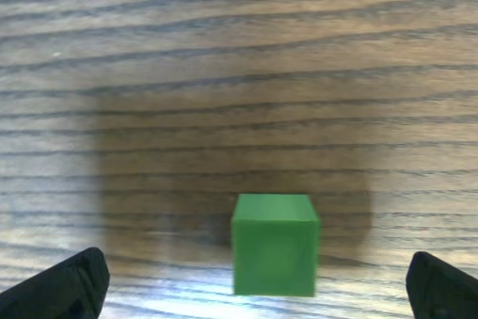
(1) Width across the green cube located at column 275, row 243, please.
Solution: 1.1 inches
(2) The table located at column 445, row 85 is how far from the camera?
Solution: 4.4 inches
